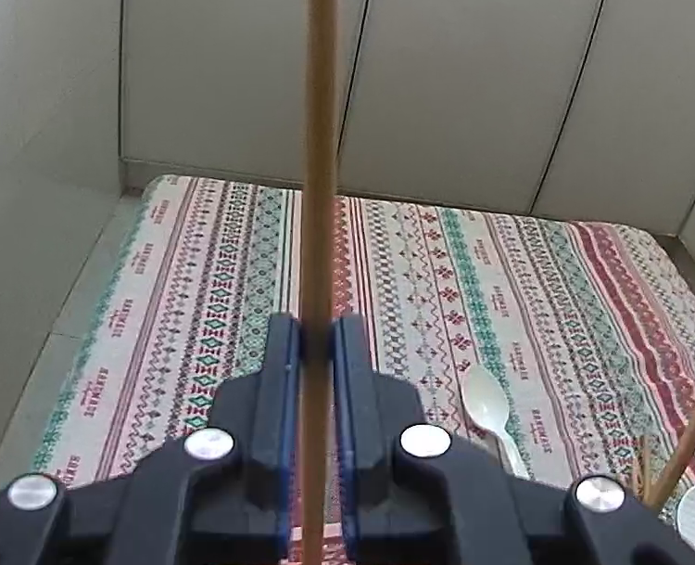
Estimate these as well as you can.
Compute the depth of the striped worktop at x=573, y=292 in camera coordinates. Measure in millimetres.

501

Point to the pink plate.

Pink plate not found.

